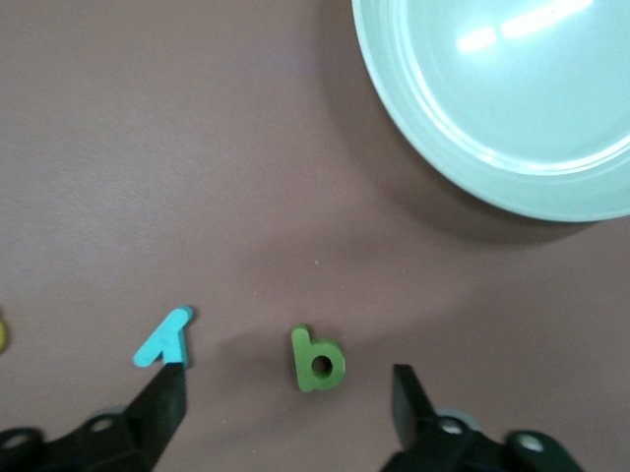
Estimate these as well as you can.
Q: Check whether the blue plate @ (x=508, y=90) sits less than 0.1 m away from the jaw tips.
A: No.
